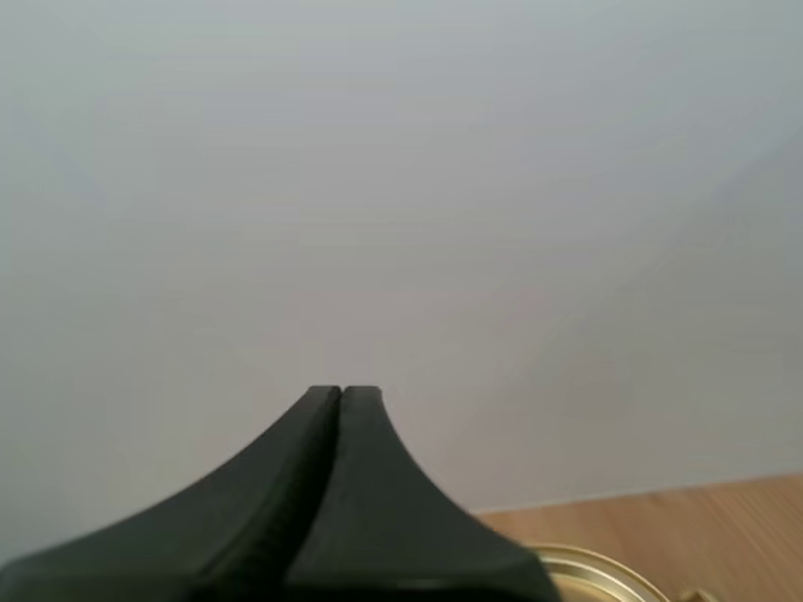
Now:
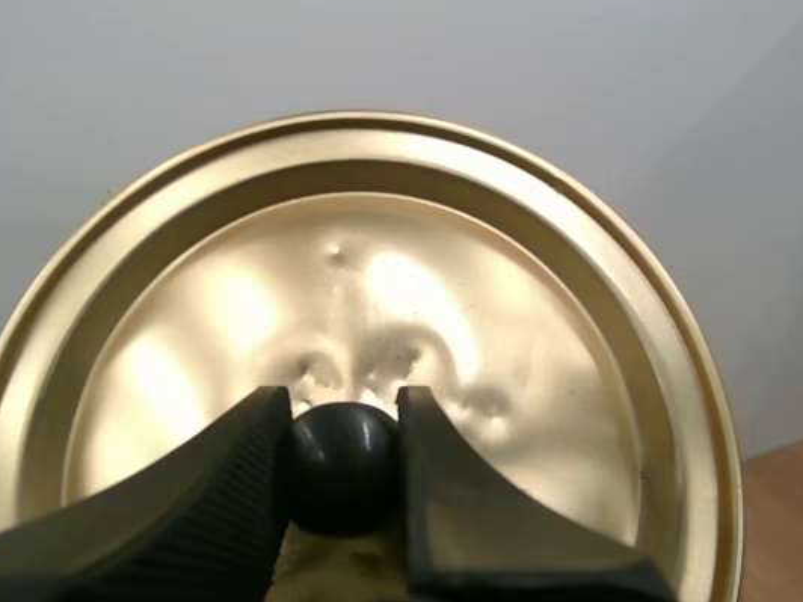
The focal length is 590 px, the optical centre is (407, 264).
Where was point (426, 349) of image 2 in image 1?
out of view
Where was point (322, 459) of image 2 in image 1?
moved
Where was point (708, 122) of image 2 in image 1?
out of view
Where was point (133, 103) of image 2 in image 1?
out of view
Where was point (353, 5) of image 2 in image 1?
out of view
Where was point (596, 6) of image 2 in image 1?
out of view
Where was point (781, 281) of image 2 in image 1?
out of view
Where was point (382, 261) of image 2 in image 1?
out of view
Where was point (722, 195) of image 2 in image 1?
out of view
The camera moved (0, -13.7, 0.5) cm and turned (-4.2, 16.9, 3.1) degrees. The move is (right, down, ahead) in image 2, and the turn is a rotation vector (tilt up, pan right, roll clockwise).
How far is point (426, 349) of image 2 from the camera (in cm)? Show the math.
Match in image 1: out of view, so can't triangulate
Depth by eye ~ 15.0 cm
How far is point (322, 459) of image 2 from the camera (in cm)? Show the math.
Match in image 1: it moved, so can't triangulate
Depth by eye ~ 11.3 cm
